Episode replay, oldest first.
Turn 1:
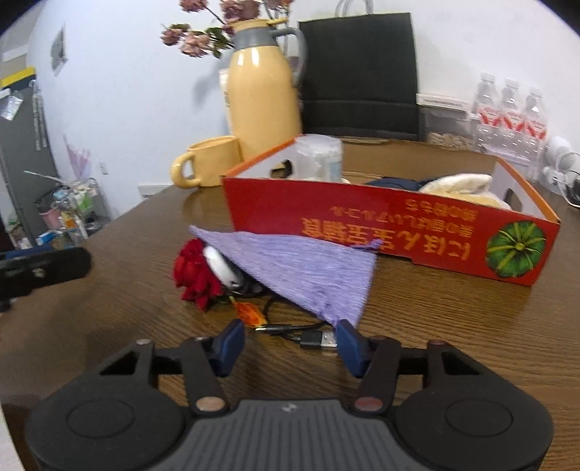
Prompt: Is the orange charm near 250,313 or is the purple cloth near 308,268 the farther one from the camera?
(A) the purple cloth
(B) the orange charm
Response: (A) the purple cloth

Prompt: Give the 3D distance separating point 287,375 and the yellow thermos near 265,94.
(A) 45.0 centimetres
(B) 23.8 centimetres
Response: (A) 45.0 centimetres

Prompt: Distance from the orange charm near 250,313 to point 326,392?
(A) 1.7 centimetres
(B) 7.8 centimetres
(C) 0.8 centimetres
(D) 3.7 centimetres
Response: (B) 7.8 centimetres

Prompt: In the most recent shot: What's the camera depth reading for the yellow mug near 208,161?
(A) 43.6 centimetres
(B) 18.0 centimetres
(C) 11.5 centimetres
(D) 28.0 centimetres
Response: (A) 43.6 centimetres

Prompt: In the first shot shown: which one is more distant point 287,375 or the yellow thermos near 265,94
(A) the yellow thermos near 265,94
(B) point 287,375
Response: (A) the yellow thermos near 265,94

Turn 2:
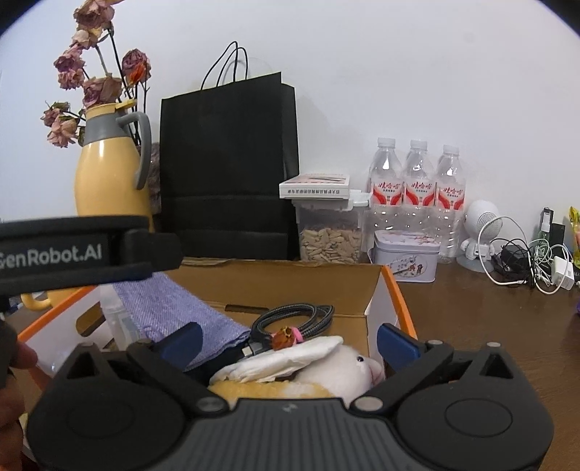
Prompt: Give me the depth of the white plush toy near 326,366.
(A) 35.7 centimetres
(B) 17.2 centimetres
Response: (B) 17.2 centimetres

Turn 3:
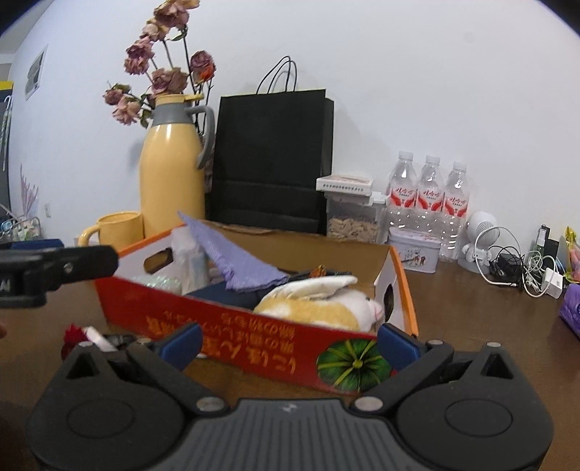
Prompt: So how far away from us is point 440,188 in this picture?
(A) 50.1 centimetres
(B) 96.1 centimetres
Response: (A) 50.1 centimetres

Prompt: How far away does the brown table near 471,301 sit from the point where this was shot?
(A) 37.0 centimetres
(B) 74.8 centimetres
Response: (A) 37.0 centimetres

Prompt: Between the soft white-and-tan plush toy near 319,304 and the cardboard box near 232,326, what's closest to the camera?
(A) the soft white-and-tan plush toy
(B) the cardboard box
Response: (B) the cardboard box

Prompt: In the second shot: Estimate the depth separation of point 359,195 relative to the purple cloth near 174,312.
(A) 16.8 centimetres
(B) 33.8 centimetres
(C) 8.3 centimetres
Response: (A) 16.8 centimetres

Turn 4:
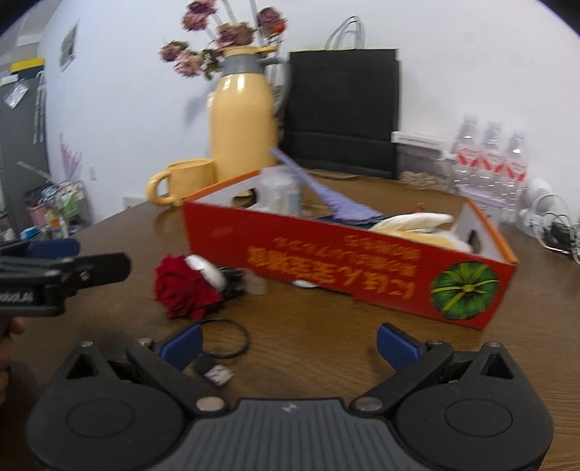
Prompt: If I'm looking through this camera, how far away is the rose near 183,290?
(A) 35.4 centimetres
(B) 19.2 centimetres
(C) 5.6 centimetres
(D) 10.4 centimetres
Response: (B) 19.2 centimetres

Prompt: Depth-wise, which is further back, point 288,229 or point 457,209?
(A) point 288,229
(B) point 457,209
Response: (B) point 457,209

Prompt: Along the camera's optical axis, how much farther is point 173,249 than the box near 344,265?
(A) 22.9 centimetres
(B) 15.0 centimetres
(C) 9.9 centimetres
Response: (C) 9.9 centimetres

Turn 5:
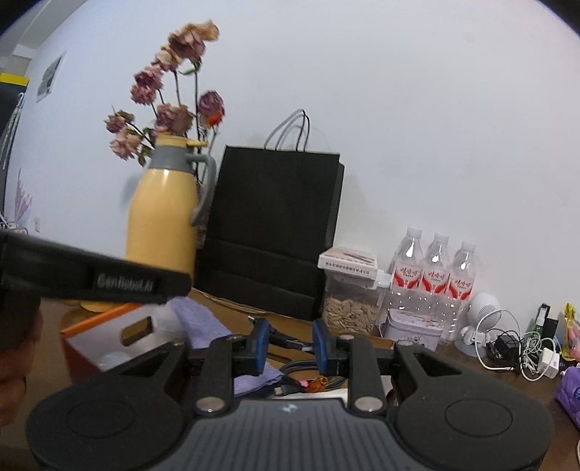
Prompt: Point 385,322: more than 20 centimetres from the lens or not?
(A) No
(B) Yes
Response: (B) Yes

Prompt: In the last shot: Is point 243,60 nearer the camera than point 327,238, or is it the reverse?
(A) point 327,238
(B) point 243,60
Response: (A) point 327,238

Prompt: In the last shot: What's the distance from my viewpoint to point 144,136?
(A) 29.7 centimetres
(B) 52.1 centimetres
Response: (B) 52.1 centimetres

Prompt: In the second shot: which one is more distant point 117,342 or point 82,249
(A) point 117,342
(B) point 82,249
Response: (A) point 117,342

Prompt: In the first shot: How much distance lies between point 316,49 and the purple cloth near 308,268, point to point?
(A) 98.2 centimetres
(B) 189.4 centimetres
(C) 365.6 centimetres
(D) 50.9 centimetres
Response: (D) 50.9 centimetres

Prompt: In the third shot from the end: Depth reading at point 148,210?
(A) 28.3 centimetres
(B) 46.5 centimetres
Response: (B) 46.5 centimetres

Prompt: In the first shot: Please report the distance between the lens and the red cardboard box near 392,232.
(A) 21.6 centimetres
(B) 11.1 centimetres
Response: (A) 21.6 centimetres

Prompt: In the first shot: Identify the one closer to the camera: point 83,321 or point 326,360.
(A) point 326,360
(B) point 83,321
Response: (A) point 326,360

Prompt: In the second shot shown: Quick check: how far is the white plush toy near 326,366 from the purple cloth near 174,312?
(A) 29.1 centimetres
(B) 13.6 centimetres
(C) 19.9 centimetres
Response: (B) 13.6 centimetres

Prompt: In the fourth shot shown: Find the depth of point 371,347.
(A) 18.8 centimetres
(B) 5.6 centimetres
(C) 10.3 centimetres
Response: (A) 18.8 centimetres

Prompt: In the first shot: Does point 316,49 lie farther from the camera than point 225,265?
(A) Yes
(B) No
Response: (A) Yes

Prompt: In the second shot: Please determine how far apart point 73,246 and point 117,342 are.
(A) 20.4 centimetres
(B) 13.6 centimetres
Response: (A) 20.4 centimetres

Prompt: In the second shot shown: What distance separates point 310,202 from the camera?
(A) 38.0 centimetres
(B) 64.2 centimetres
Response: (A) 38.0 centimetres

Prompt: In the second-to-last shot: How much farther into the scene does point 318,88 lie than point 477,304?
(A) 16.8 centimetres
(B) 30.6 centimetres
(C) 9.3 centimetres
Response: (B) 30.6 centimetres

